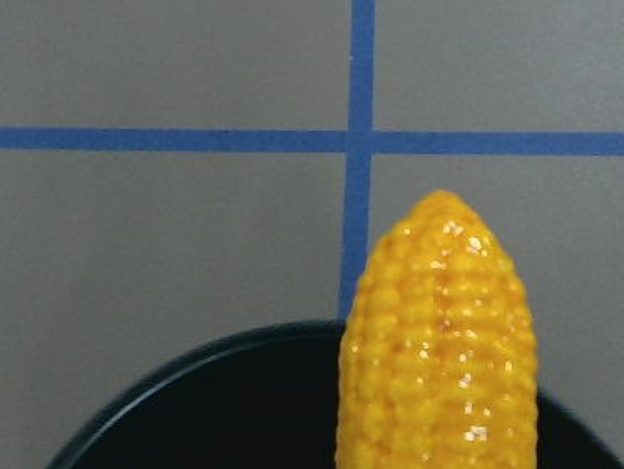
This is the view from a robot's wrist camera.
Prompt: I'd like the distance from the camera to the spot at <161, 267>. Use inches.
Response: Around 12.2 inches

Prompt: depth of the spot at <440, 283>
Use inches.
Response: Around 6.4 inches

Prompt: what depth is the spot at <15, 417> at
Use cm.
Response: Around 29.8 centimeters

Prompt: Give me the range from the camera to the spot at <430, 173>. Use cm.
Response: Around 30.8 centimeters

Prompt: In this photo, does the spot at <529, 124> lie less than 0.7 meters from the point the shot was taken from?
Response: Yes

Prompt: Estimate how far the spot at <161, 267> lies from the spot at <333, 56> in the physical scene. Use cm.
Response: Around 11.5 centimeters

